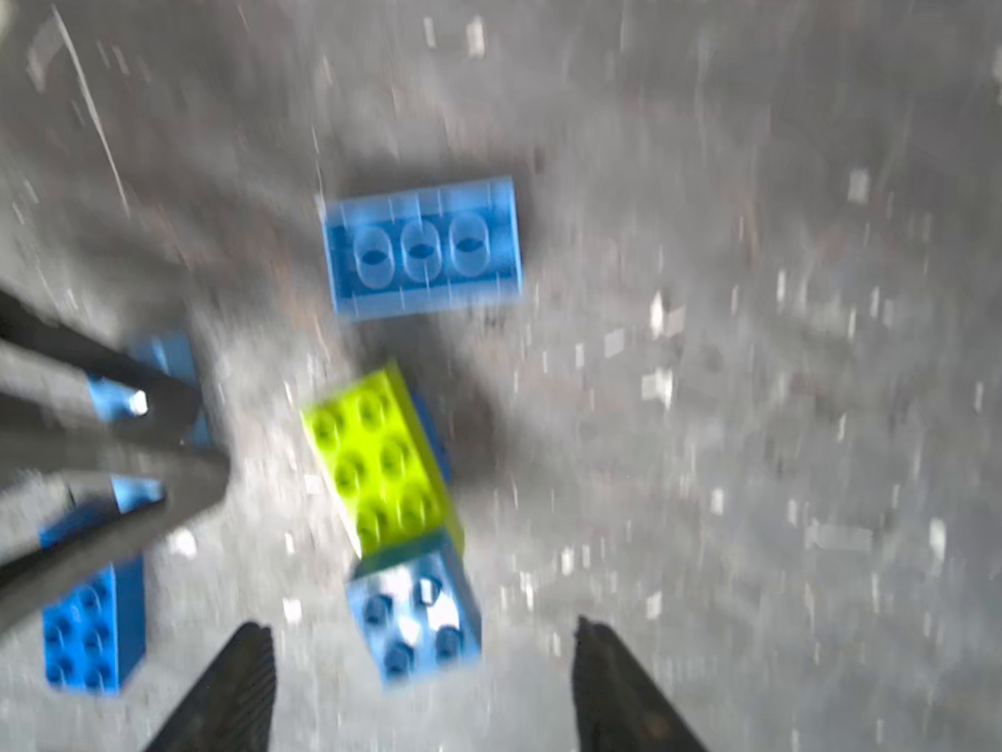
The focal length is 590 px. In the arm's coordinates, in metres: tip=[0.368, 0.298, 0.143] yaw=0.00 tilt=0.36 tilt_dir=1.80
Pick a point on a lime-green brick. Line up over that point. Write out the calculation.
Lime-green brick: pixel (370, 439)
Where the gripper would land: (465, 412)
Error right in the image ≈ -0.030 m
Error up in the image ≈ 0.000 m
Image right, in the arm's axes = (cos(yaw), sin(yaw)) = (cos(0.00), sin(0.00)) = (1.000, 0.000)
Image up, in the arm's axes = (-sin(yaw), cos(yaw)) = (0.000, 1.000)
Move = error right * image right + error up * image up = -0.030 * (1.000, 0.000) + 0.000 * (0.000, 1.000) = (-0.030, 0.000) m
Goal = tip + move = (0.368, 0.298) + (-0.030, 0.000) = (0.338, 0.298) m
Distance to move = sqrt((-0.030)^2 + 0.000^2) = 0.030 m
Lined up to begin with (within 0.02 m)? 0.030 >= 0.02, so no
